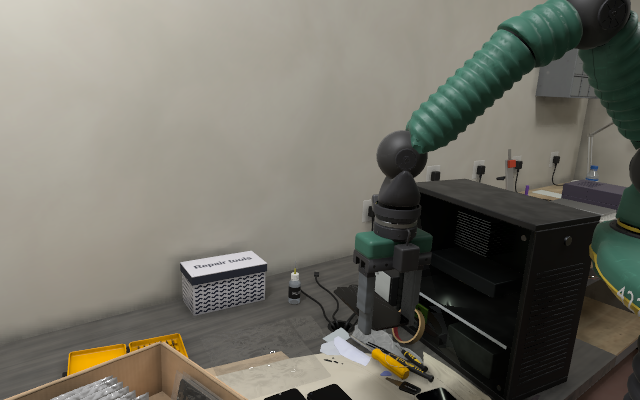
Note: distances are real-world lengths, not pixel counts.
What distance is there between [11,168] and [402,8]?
4.075 feet

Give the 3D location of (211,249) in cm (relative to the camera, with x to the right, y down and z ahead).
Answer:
(-30.9, 14.1, 129.6)

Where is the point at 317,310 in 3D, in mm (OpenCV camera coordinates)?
(-7, 297, 1224)

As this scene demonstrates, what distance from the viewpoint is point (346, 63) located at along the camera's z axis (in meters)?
1.45

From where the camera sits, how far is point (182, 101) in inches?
45.27

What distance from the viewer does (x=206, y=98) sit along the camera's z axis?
46.73 inches

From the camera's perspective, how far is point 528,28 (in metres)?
0.58

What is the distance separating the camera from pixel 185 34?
1.12 metres

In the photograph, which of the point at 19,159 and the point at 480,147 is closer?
the point at 19,159

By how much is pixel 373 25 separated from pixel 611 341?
1.81 m

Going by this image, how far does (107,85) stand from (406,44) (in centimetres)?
100.3

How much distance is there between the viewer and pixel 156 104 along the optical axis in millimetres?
1112

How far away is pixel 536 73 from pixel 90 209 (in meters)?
2.01

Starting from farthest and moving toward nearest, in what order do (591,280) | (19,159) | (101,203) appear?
1. (591,280)
2. (101,203)
3. (19,159)

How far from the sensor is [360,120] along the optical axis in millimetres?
1537

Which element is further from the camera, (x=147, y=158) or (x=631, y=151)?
(x=631, y=151)

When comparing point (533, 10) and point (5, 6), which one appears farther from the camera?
point (5, 6)

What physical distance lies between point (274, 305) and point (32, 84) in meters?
0.77

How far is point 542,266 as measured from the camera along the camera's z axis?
2.714 ft

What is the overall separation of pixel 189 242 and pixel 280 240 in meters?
0.30

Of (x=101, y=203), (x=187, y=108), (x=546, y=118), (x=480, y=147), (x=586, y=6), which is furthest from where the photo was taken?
(x=546, y=118)

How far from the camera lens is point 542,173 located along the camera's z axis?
2.43 metres

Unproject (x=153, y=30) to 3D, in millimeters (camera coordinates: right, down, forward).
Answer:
(-392, -399, 1070)
